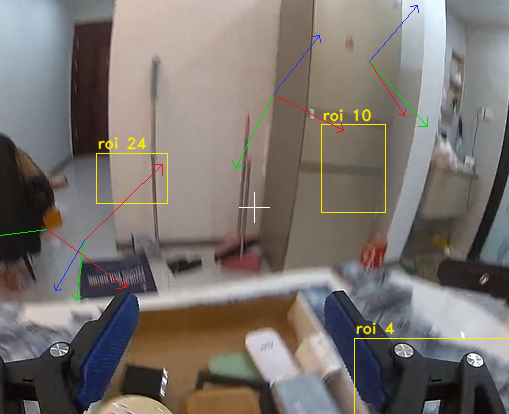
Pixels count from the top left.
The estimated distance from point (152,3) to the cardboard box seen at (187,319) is 1.58 m.
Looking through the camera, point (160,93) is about 1.36 m away.
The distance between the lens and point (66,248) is 1.54 m.
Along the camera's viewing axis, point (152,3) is 1.13 m out.
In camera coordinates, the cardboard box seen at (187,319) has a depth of 0.29 m.
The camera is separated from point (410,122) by 1.42 m.
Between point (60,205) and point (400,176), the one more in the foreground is point (400,176).
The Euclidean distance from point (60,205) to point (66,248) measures 0.87 m.
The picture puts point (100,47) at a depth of 3.07 m.
